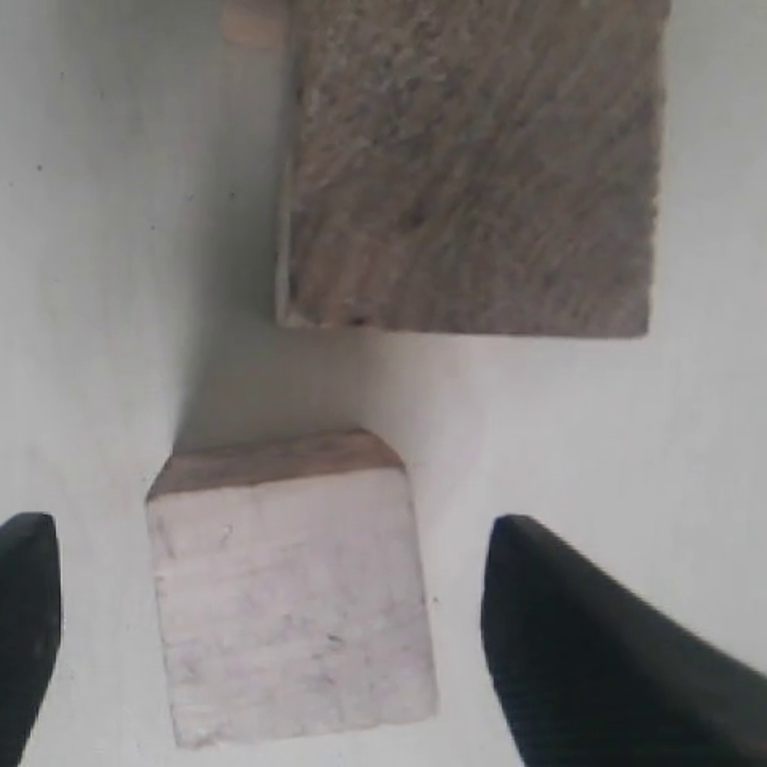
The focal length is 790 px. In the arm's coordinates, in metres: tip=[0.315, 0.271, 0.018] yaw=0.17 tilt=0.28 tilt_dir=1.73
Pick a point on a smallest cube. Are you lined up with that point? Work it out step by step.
Smallest cube: at (291, 585)
Going straight down, the gripper lands at: (267, 566)
Offset right in the image ~ 0.002 m
Offset up in the image ~ 0.003 m
Image right, in the arm's axes = (cos(yaw), sin(yaw)) = (cos(0.17), sin(0.17)) = (0.986, 0.169)
Image up, in the arm's axes = (-sin(yaw), cos(yaw)) = (-0.169, 0.986)
Move = offset right * image right + offset up * image up = 0.002 * (0.986, 0.169) + 0.003 * (-0.169, 0.986) = (0.001, 0.003) m
New position = tip + move = (0.315, 0.271) + (0.001, 0.003) = (0.316, 0.274) m
Length of the move = sqrt(0.001**2 + 0.003**2) = 0.003 m
Lined up (within 0.02 m)? 0.003 < 0.02, so yes
